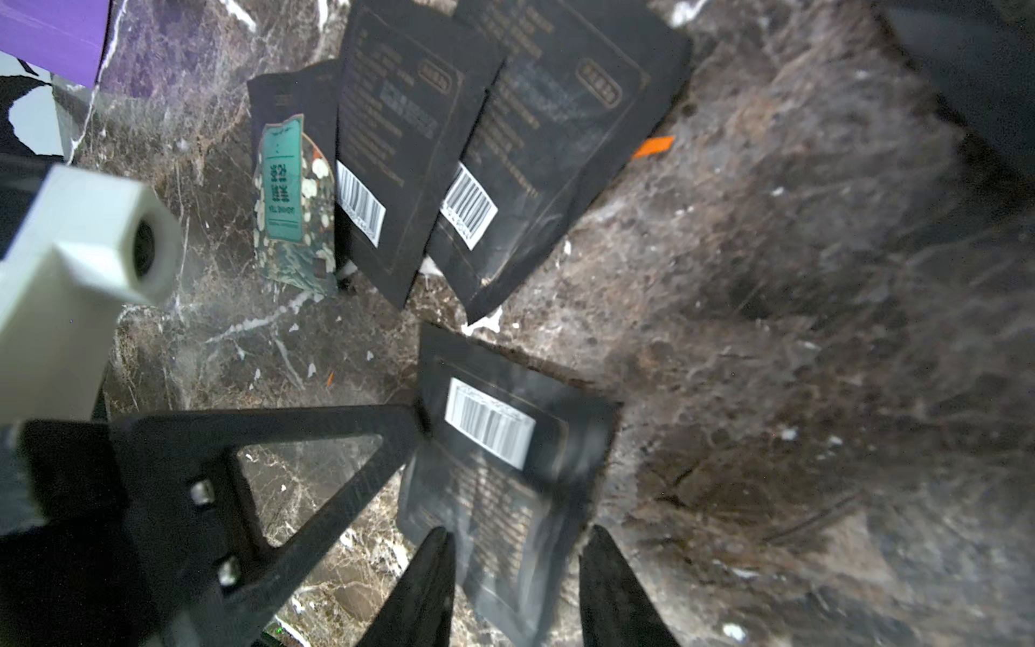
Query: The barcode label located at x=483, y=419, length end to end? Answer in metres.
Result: 0.034 metres
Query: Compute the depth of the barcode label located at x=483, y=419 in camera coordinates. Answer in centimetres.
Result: 12.9 centimetres
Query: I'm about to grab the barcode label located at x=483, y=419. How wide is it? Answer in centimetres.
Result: 1.8 centimetres
